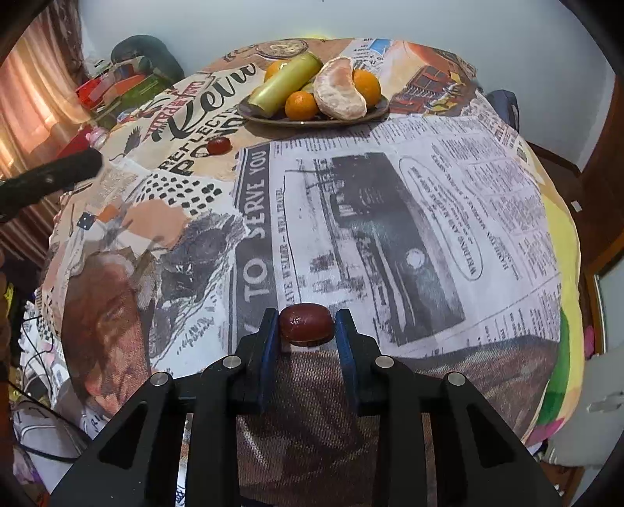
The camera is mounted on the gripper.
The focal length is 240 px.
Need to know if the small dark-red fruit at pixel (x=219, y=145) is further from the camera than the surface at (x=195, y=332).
yes
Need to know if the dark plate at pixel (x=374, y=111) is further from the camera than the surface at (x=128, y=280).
yes
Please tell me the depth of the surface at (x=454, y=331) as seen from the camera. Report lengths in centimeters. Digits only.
12
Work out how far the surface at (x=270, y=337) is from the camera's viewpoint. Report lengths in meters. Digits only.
0.09
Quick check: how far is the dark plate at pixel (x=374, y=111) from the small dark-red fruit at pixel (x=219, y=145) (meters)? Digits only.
0.18
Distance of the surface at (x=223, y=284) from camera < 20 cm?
yes
